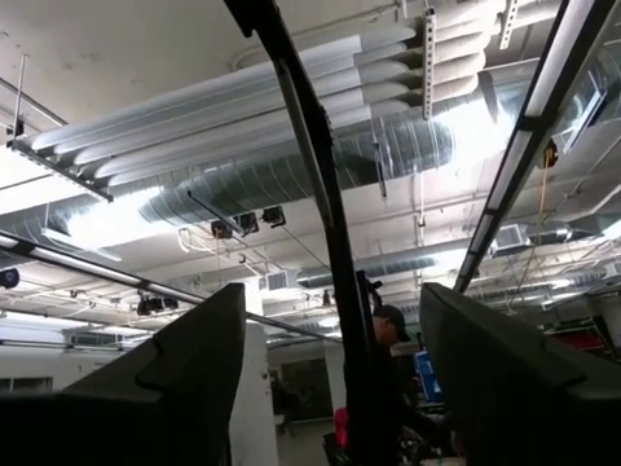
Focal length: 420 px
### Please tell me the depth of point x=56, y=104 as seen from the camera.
8.4 feet

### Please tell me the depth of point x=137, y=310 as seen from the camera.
21.4 feet

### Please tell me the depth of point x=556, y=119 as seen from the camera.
6.1 feet

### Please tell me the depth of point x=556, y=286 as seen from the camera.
19.7 feet

